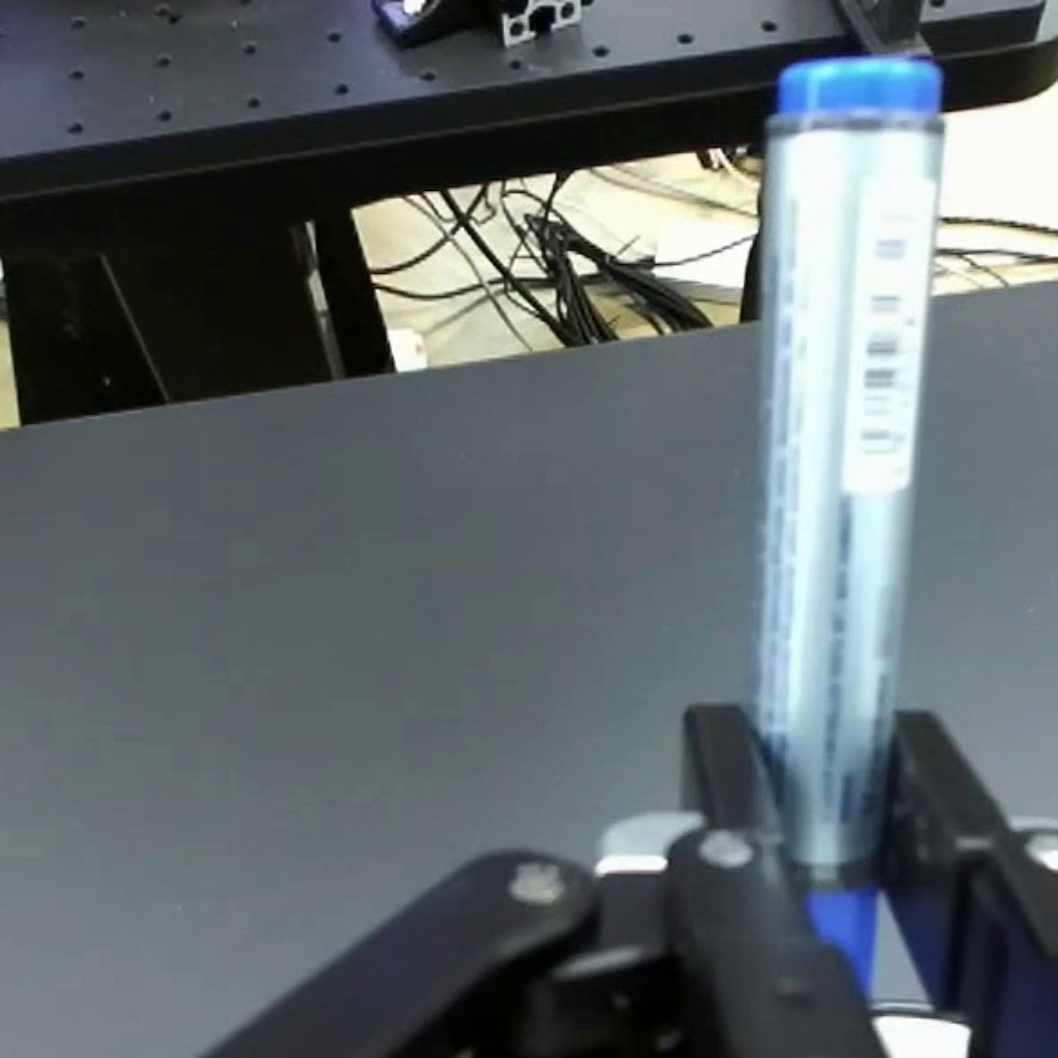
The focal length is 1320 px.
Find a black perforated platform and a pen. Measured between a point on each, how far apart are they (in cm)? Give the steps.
Black perforated platform: pixel (141, 82), depth ~ 45.9 cm
Pen: pixel (847, 441), depth ~ 14.6 cm
Offset in the image plane ~ 25.1 cm
Depth offset = 45.9 - 14.6 = 31.3 cm
Straight-line distance = sqrt(offset in the image plane**2 + depth offset**2) = sqrt(25.1**2 + 31.3**2) = 40.1 cm
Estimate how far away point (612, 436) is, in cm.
41.6
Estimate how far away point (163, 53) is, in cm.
46.7
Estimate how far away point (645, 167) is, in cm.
155.8
